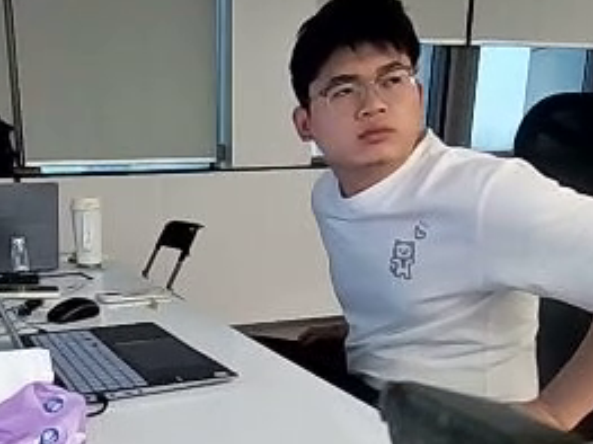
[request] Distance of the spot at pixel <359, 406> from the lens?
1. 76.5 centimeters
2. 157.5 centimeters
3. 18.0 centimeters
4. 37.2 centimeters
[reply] 1
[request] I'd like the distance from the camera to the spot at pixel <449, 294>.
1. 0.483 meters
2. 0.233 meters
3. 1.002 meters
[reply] 3
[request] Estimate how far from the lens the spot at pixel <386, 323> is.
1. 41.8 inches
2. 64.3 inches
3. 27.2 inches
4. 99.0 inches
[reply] 1
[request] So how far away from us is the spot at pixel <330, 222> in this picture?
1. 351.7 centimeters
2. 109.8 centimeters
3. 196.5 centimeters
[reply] 2
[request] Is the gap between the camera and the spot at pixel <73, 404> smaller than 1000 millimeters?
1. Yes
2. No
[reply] 1
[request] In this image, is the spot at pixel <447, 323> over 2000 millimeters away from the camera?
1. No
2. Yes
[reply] 1
